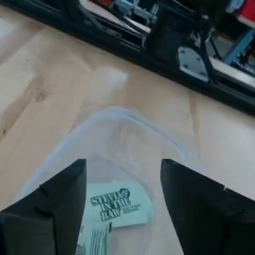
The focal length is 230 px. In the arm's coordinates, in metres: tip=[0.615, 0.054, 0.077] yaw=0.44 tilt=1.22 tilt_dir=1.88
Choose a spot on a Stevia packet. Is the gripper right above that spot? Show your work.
Stevia packet: at (117, 204)
Where the gripper would land: (84, 224)
Offset right in the image ≈ 0.024 m
Offset up in the image ≈ 0.021 m
Image right, in the arm's axes = (cos(yaw), sin(yaw)) = (cos(0.44), sin(0.44)) = (0.905, 0.426)
Image up, in the arm's axes = (-sin(yaw), cos(yaw)) = (-0.426, 0.905)
Move = offset right · image right + offset up · image up = 0.024 · (0.905, 0.426) + 0.021 · (-0.426, 0.905) = (0.013, 0.029) m
New position = tip + move = (0.615, 0.054) + (0.013, 0.029) = (0.628, 0.083) m
Distance to move = √(0.013² + 0.029²) = 0.032 m
Lined up (within 0.02 m)? 0.032 ≥ 0.02, so no
